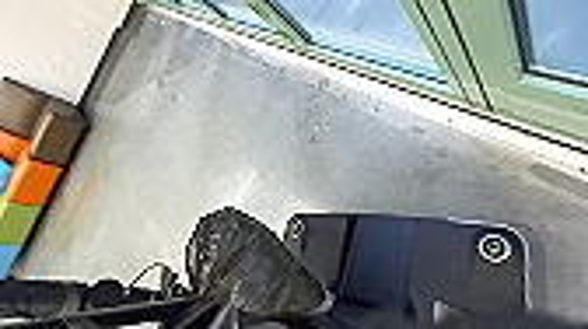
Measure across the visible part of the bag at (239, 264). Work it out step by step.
True span ≈ 32.1 cm
Opposite edges: (189, 239), (320, 304)
Apparent span = √((320 - 189)² + (304 - 239)²) = 146 px
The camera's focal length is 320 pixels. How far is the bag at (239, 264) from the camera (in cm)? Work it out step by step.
Distance = focal length × true span / apparent span = 320 × 32.1 / 146 = 70.4 cm
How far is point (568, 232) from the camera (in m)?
0.74
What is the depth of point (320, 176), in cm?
124.9
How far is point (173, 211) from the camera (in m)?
1.85
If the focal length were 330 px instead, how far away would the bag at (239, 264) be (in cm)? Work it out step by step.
Distance = focal length × true span / apparent span = 330 × 32.1 / 146 = 72.6 cm
